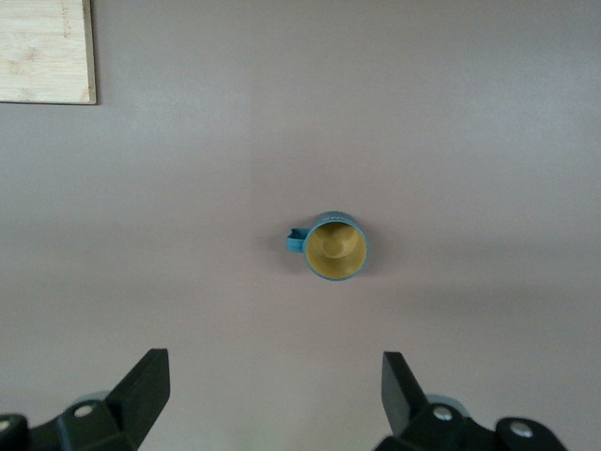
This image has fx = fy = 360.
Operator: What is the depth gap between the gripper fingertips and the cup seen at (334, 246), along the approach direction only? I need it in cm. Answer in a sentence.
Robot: The fingertips would draw level with the cup seen at (334, 246) after a forward move of 38.7 cm.
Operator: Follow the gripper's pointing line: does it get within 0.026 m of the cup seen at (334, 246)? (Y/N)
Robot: N
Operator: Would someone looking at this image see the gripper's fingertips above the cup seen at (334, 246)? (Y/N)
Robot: N.
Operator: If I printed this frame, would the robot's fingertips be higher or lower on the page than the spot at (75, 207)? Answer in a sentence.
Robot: In the frame, the robot's fingertips appear lower than the spot at (75, 207).
